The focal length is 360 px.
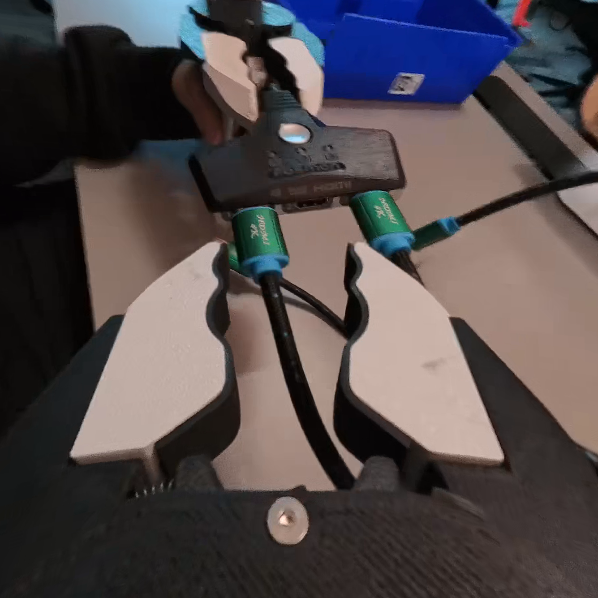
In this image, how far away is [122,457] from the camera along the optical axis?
63mm

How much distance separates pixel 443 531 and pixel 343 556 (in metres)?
0.014

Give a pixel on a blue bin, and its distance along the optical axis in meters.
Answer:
(416, 45), 0.405 meters

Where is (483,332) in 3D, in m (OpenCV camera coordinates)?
(0.168, 0.027, 0.341)

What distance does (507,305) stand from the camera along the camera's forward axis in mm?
365

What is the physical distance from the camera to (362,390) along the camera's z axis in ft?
0.248

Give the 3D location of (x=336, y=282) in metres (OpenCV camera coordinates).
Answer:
(0.031, -0.018, 0.317)

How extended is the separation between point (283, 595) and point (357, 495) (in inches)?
0.61

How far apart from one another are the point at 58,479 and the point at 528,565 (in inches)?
2.71

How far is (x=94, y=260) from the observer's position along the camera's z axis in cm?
26.1

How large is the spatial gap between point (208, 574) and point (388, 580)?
0.073 ft

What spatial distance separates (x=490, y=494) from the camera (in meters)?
0.061

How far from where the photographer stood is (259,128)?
0.540 ft

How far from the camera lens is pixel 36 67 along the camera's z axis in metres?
0.249

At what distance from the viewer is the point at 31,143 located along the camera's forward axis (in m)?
0.268
